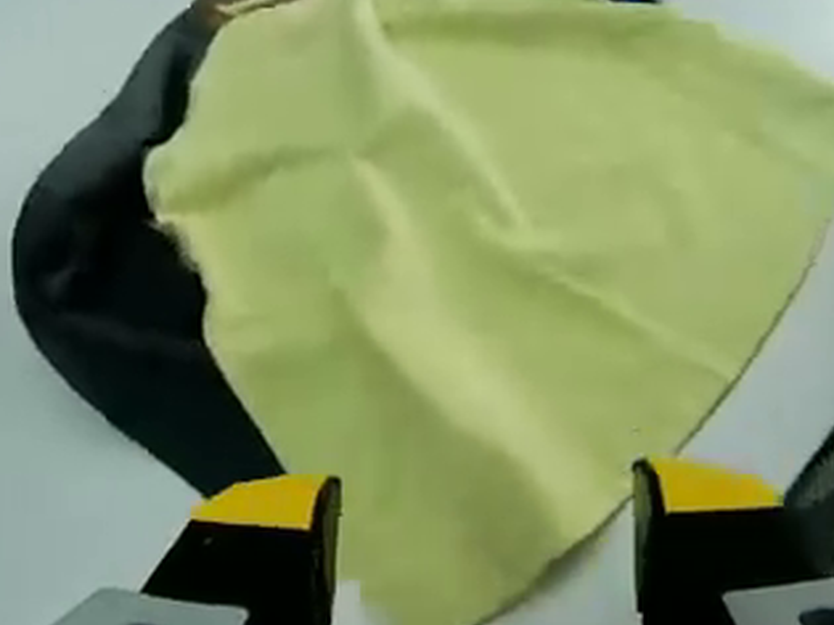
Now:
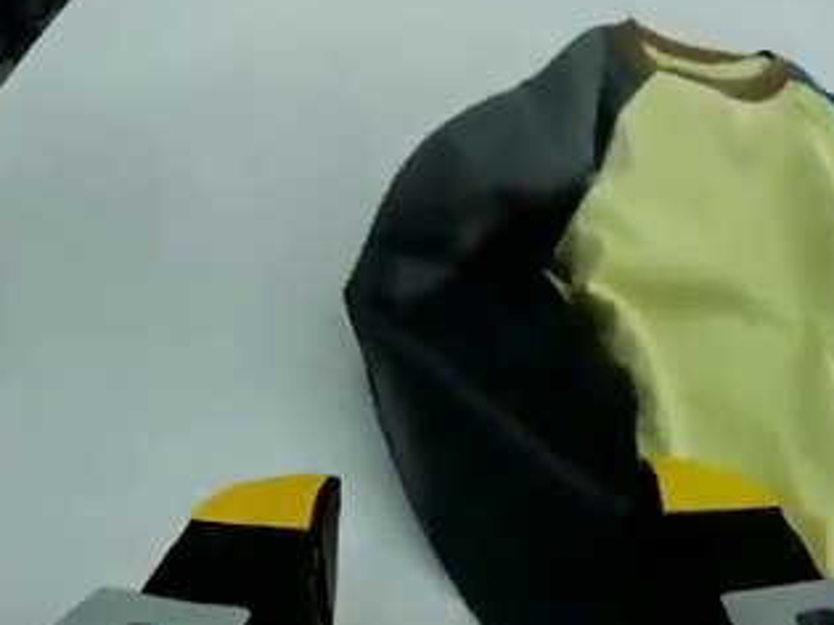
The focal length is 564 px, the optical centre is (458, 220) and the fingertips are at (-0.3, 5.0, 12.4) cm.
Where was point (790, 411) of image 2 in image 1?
[340, 220]
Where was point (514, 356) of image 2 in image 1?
[142, 288]
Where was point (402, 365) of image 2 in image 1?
[75, 338]
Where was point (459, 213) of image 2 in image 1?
[67, 225]
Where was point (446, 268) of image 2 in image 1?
[72, 266]
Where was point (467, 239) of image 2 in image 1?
[83, 235]
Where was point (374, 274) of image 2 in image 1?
[32, 293]
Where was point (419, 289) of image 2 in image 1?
[62, 288]
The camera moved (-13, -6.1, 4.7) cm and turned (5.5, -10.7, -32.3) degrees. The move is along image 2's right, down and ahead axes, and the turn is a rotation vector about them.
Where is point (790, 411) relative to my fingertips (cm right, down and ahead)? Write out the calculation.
Same point in image 1: (340, 220)
Lens distortion: too large to triangulate
Estimated depth ≈ 18.8 cm
Right of the camera ≈ 13.3 cm
Down from the camera ≈ 7.7 cm
From the fingertips = (right, down, depth) - fingertips = (13.3, 7.7, 18.8) - (-0.3, 5.0, 12.4) = (13.6, 2.7, 6.4) cm
Between the fingers? no
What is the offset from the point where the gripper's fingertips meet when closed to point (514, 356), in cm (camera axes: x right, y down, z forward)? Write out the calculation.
Same point in image 1: (142, 288)
Lens distortion: too large to triangulate
Estimated depth ≈ 18.7 cm
Right of the camera = (x - centre x) · depth / focal length = (514 - 458) · 18.7 / 564 = 1.9 cm
Down from the camera = (y - centre y) · depth / focal length = (356 - 220) · 18.7 / 564 = 4.5 cm
From the fingertips = (right, down, depth) - fingertips = (1.9, 4.5, 18.7) - (-0.3, 5.0, 12.4) = (2.2, -0.5, 6.3) cm
Between the fingers? no
